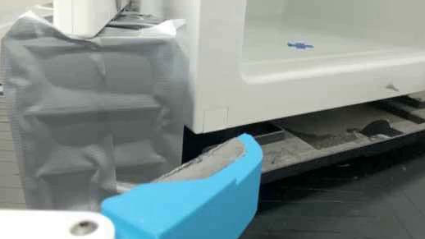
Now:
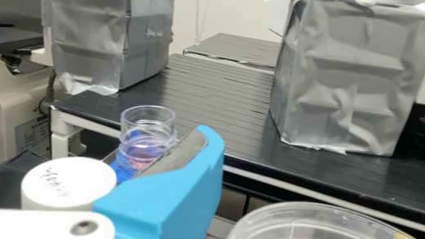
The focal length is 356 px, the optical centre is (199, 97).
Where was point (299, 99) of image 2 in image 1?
[39, 172]
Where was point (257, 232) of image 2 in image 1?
out of view
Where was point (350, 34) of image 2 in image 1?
[78, 77]
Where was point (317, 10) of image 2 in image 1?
[17, 52]
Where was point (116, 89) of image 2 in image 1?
out of view
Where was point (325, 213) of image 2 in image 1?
out of view
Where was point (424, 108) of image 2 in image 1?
[205, 136]
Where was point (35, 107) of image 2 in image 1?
out of view
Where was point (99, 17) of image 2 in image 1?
out of view
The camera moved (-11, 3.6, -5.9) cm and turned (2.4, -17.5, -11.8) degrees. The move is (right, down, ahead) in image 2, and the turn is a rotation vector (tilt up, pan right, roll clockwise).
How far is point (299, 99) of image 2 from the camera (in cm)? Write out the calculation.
Match in image 1: (39, 172)
Lens distortion: small
Without the rotation = (39, 172) rotated by (-2.4, 17.5, 11.8) degrees = (144, 159)
Disparity in x = 144 - 299 = -155 px
Pixels from centre = 144 - 199 = -55 px
Depth = (focal length * move right - pixels from centre * move ahead) / disparity = (356 * (-11) - (-55) * (-5.9)) / (-155) = (-3916 - 324.5) / (-155) = -4240.5 / (-155) = 27.4 cm
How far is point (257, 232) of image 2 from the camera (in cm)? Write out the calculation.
Match in image 1: out of view, so can't triangulate
Depth ~ 15.2 cm
